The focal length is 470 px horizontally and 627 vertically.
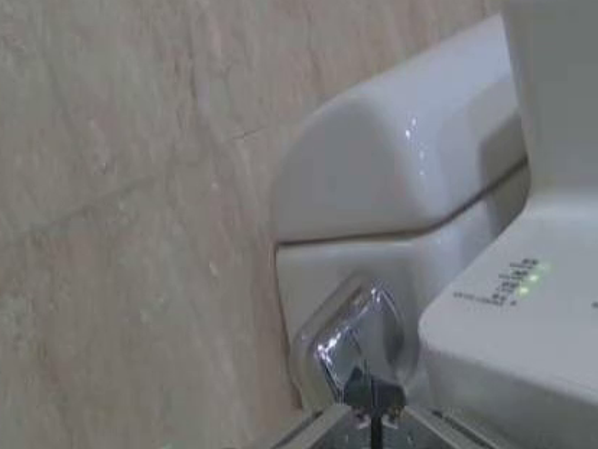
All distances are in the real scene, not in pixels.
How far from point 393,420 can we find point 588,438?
63 millimetres

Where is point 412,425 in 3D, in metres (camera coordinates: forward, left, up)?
(0.156, -0.039, -0.052)

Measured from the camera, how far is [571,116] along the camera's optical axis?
0.229 meters

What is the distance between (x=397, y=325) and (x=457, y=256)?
0.189 ft

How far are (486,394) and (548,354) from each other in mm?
24

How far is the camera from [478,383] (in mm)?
162

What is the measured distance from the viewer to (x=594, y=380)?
13.5 centimetres

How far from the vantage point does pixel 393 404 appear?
17.4 centimetres

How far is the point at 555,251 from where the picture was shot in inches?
8.19

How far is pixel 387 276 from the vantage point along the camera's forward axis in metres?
0.322

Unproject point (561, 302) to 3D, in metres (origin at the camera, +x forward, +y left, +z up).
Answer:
(0.173, -0.104, -0.023)

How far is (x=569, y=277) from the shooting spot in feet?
0.610

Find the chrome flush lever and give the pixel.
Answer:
(348, 338)

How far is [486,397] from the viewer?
0.160m
